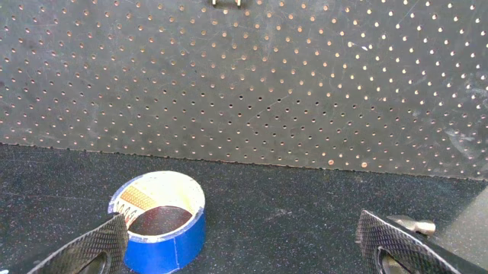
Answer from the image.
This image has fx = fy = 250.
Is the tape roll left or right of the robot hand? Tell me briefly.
The answer is left.
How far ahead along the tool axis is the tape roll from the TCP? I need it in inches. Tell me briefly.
2.6in more.
